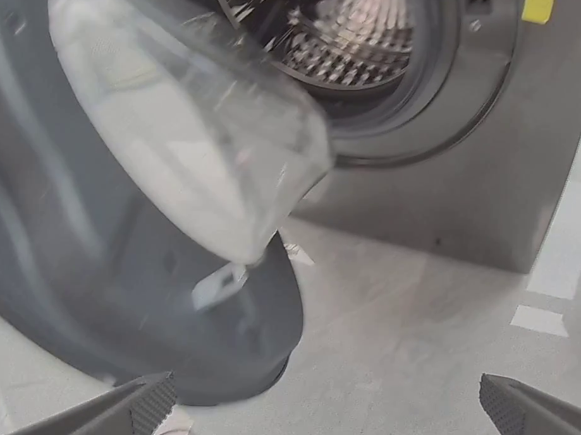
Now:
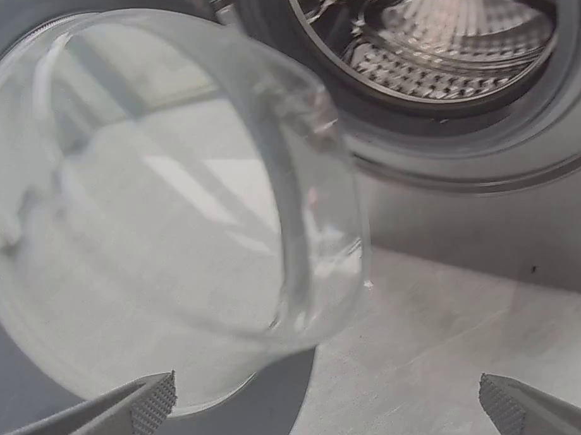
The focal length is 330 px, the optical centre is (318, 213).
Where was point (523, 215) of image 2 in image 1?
[418, 189]
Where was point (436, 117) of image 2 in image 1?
[344, 101]
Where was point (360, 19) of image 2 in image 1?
[297, 10]
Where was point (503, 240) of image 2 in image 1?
[407, 214]
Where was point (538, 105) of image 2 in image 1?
[410, 89]
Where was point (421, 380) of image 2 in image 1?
[338, 341]
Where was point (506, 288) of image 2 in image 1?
[419, 260]
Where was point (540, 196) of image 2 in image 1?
[428, 171]
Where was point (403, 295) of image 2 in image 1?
[327, 265]
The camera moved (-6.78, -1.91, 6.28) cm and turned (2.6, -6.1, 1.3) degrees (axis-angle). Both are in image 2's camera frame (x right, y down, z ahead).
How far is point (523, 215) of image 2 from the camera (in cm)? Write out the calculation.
In image 1: (418, 189)
Lens distortion: too large to triangulate
Depth by eye ≈ 36.7 cm
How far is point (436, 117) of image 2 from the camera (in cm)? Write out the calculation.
In image 1: (344, 101)
Lens distortion: too large to triangulate
Depth by eye ≈ 37.5 cm
